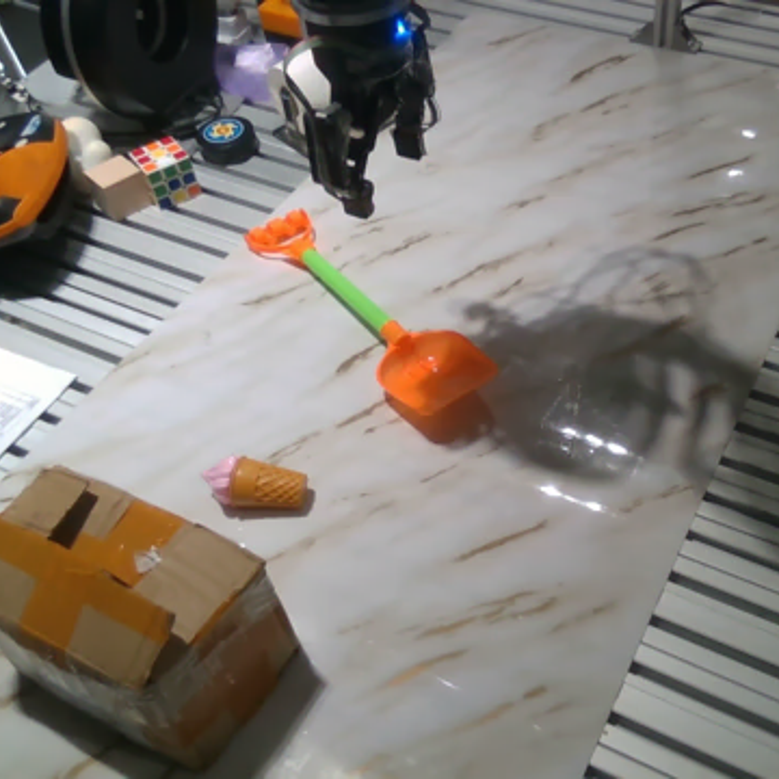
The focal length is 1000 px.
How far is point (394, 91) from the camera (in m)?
0.766
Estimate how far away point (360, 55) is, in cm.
70.4
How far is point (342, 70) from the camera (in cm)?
71.4
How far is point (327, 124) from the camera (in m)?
0.714
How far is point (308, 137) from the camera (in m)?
0.730
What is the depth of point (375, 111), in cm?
74.8
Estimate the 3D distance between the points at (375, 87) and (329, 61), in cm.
4.8
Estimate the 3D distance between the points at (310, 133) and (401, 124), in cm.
12.7
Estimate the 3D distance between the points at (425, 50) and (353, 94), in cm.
9.9
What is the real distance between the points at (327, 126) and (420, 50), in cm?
12.7
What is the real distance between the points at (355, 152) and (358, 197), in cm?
4.0
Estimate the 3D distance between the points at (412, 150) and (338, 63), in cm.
14.8
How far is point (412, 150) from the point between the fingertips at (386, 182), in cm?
4.3
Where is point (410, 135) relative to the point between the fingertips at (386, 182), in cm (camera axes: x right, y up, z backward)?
1.9, 4.2, -0.9
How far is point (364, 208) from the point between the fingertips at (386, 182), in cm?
4.9
